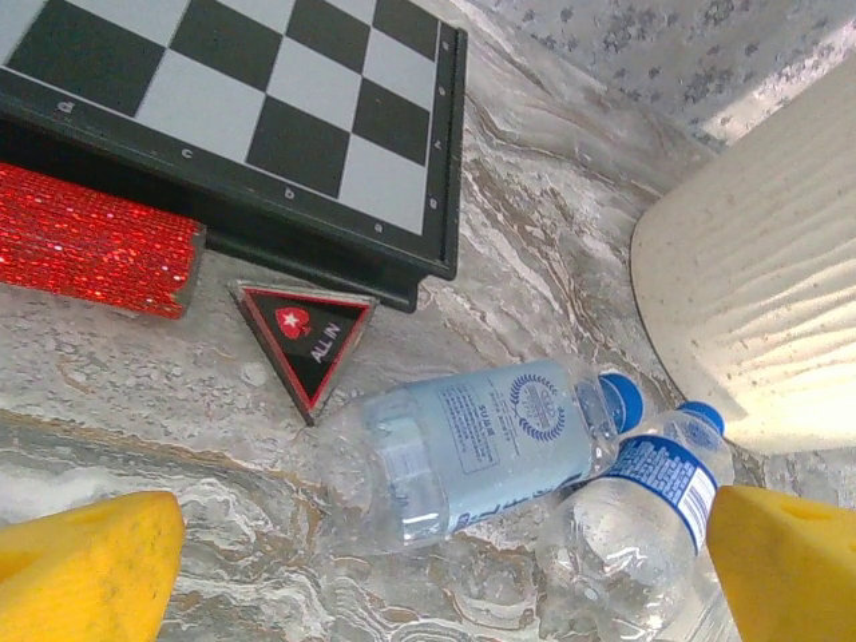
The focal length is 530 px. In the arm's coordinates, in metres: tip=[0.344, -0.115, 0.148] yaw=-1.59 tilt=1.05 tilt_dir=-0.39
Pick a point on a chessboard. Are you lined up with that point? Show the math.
Chessboard: pixel (301, 121)
Where the gripper would land if it went straight down: (256, 561)
Gap right in the picture ~ -0.020 m, after correcting for the viewing angle (in raw pixels, the point is right of the landing spot)
Gap up in the picture ~ 0.172 m
Picture right, in the arm's axes = (cos(yaw), sin(yaw)) = (cos(-1.59), sin(-1.59)) = (-0.019, -1.000)
Picture up, in the arm's axes = (-sin(yaw), cos(yaw)) = (1.000, -0.019)
Move = gap right * picture right + gap up * picture up = -0.020 * (-0.019, -1.000) + 0.172 * (1.000, -0.019) = (0.172, 0.017) m
Target = tip + move = (0.344, -0.115) + (0.172, 0.017) = (0.516, -0.098) m
Length of the move = sqrt(0.172**2 + 0.017**2) = 0.173 m
Lined up (within 0.02 m)? 0.173 >= 0.02, so no
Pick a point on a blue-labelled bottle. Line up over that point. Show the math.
Blue-labelled bottle: pixel (423, 460)
Where the gripper would land if it went straight down: (256, 561)
Gap right in the picture ~ 0.036 m
Gap up in the picture ~ 0.030 m
Picture right, in the arm's axes = (cos(yaw), sin(yaw)) = (cos(-1.59), sin(-1.59)) = (-0.019, -1.000)
Picture up, in the arm's axes = (-sin(yaw), cos(yaw)) = (1.000, -0.019)
Move = gap right * picture right + gap up * picture up = 0.036 * (-0.019, -1.000) + 0.030 * (1.000, -0.019) = (0.029, -0.037) m
Target = tip + move = (0.344, -0.115) + (0.029, -0.037) = (0.373, -0.152) m
Length of the move = sqrt(0.029**2 + (-0.037)**2) = 0.047 m
Lined up already (within 0.02 m)? 0.047 >= 0.02, so no
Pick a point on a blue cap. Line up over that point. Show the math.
Blue cap: pixel (622, 395)
Where the gripper would land if it went straight down: (256, 561)
Gap right in the picture ~ 0.157 m
Gap up in the picture ~ 0.080 m
Picture right, in the arm's axes = (cos(yaw), sin(yaw)) = (cos(-1.59), sin(-1.59)) = (-0.019, -1.000)
Picture up, in the arm's axes = (-sin(yaw), cos(yaw)) = (1.000, -0.019)
Move = gap right * picture right + gap up * picture up = 0.157 * (-0.019, -1.000) + 0.080 * (1.000, -0.019) = (0.077, -0.159) m
Target = tip + move = (0.344, -0.115) + (0.077, -0.159) = (0.421, -0.274) m
Length of the move = sqrt(0.077**2 + (-0.159)**2) = 0.177 m
Lined up already (within 0.02 m)? 0.177 >= 0.02, so no
